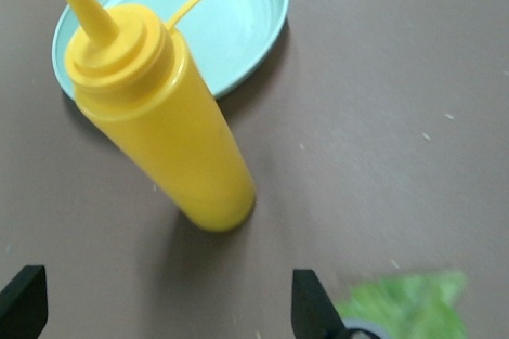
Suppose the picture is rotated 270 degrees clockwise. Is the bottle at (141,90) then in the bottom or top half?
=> Bottom.
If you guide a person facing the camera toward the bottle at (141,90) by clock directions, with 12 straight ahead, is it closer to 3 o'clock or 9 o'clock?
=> 3 o'clock.
